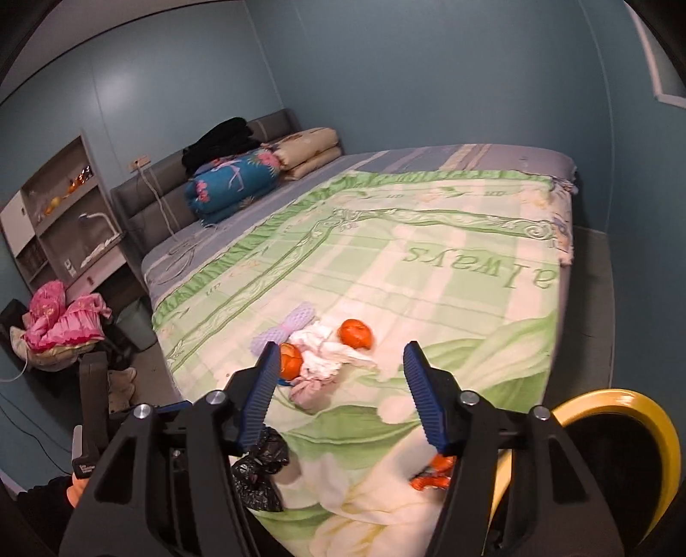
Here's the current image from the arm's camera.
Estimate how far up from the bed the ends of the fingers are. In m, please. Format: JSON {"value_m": 0.226}
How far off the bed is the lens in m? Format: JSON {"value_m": 0.325}
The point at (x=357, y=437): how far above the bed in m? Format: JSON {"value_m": 0.000}
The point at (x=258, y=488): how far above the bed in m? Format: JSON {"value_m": 0.018}
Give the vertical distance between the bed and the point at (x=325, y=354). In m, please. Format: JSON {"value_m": 0.039}
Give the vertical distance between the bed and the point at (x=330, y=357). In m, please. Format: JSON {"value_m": 0.032}
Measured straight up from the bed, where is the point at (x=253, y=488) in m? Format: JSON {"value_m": 0.018}
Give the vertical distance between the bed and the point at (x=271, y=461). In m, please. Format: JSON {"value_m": 0.035}
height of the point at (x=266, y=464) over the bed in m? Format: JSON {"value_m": 0.030}
